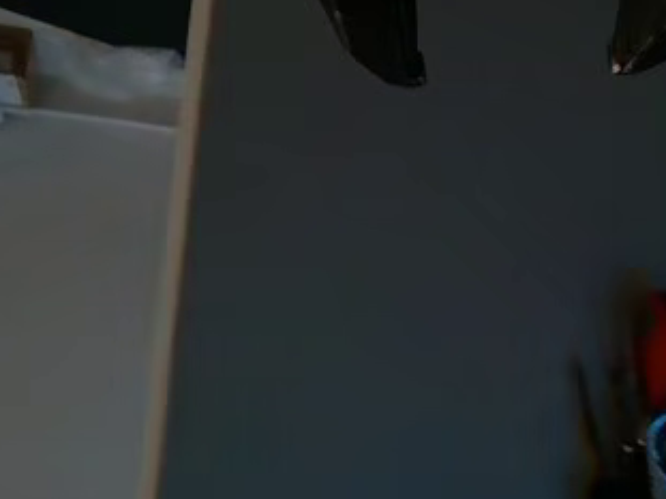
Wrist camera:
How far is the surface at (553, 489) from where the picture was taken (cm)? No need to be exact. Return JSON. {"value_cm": 29}
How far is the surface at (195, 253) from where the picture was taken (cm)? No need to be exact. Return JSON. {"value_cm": 29}
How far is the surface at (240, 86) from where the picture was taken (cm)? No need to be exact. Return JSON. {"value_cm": 30}
